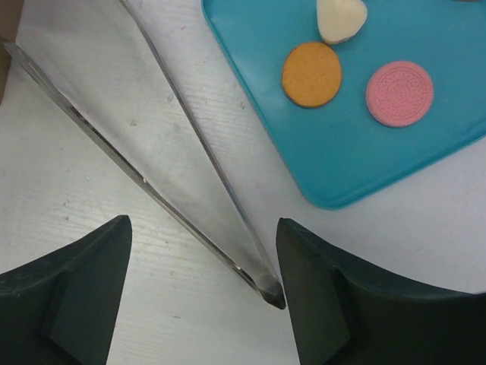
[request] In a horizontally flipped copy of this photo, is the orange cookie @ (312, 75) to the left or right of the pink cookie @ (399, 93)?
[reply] right
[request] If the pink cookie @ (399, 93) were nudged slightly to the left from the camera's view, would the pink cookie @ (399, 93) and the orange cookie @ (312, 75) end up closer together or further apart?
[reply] closer together
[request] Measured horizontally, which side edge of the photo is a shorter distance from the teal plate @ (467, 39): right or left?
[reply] right
